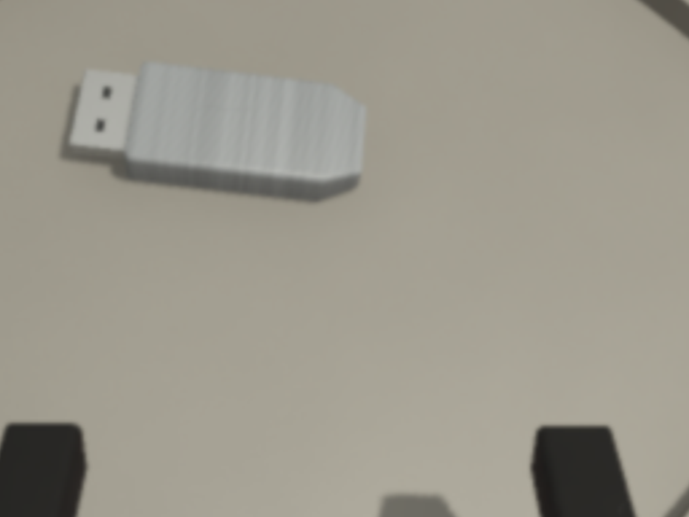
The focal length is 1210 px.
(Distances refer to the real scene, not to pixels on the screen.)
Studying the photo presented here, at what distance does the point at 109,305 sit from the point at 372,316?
1.58 inches

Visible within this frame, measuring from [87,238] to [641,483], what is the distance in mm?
92

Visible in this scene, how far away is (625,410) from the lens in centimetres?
18.6

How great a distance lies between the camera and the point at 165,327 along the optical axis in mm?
184

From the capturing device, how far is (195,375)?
0.181m

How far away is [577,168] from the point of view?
20.3 cm

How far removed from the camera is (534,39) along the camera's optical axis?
21.3 cm

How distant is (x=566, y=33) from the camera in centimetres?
21.4

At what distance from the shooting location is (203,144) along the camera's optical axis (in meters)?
0.188

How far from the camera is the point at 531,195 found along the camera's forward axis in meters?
0.200

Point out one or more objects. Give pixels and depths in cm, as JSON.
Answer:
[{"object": "plug", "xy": [224, 130], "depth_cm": 19.0}, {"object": "tray", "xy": [257, 332], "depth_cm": 18.5}]

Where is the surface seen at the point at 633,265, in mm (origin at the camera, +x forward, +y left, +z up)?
(196, -47, -1)

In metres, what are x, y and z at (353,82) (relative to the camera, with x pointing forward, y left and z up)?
(0.205, -0.002, 0.030)
